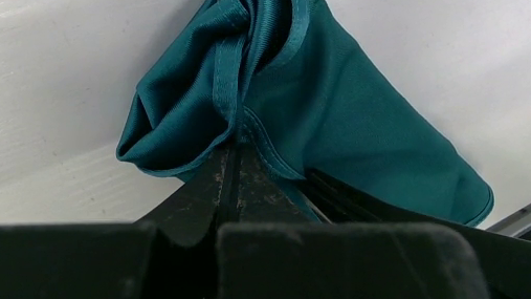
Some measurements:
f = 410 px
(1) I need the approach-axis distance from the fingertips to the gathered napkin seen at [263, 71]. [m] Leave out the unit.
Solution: 0.020
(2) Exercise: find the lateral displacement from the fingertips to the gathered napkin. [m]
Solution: 0.010 to the right
